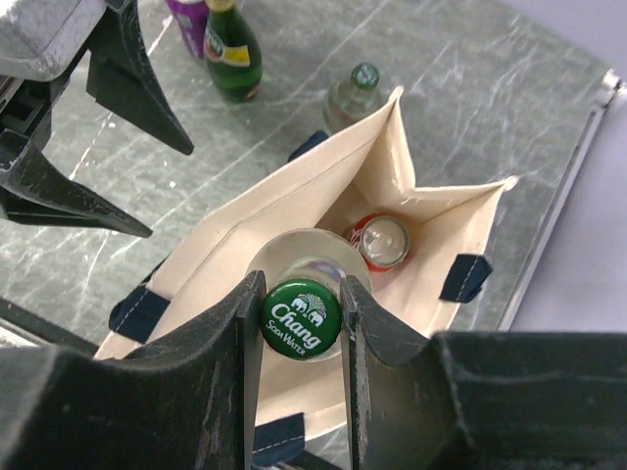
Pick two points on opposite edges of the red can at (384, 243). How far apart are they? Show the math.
Physical size ≈ 6.0 cm
Edges: (365, 217), (398, 262)
Apparent size = √((398 - 365)² + (262 - 217)²) = 56 px
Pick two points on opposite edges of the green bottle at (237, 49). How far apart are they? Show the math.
Physical size ≈ 6.0 cm
Edges: (205, 52), (259, 48)
Apparent size = √((259 - 205)² + (52 - 48)²) = 54 px
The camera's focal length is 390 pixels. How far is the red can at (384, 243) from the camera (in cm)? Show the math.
Depth = focal length · physical size / apparent size = 390 · 6.0 / 56 = 41.8 cm
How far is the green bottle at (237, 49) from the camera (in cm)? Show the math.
Depth = focal length · physical size / apparent size = 390 · 6.0 / 54 = 43.3 cm
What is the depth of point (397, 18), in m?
0.563
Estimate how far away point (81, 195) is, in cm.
20.9
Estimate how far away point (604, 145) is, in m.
0.593
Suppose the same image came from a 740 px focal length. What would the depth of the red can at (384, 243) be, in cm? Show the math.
Depth = focal length · physical size / apparent size = 740 · 6.0 / 56 = 79.3 cm
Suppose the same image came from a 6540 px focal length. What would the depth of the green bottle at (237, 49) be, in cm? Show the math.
Depth = focal length · physical size / apparent size = 6540 · 6.0 / 54 = 726.7 cm
